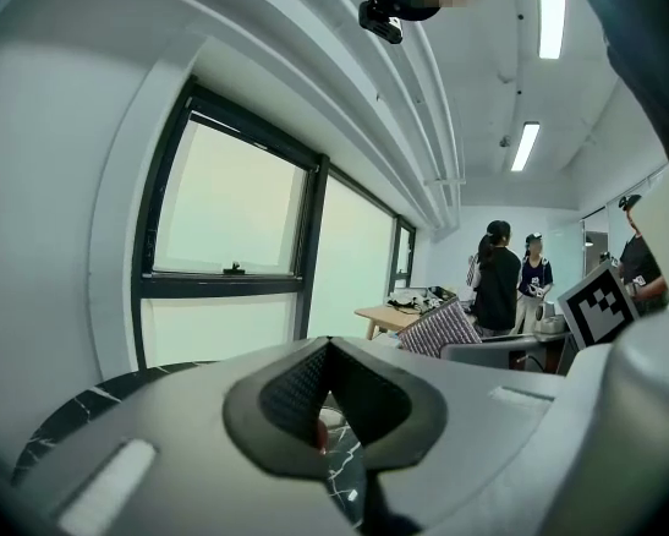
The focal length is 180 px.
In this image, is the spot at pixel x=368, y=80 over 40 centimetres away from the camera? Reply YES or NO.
YES

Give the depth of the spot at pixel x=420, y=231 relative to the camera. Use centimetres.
It's roughly 316.0 centimetres from the lens.

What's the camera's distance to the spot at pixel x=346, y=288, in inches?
Depth: 67.4 inches.

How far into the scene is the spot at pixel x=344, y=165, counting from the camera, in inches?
49.4 inches from the camera.

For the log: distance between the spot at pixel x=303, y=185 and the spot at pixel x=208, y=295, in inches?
Just about 33.9 inches.

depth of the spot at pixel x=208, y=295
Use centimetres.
It's roughly 74.0 centimetres from the lens.

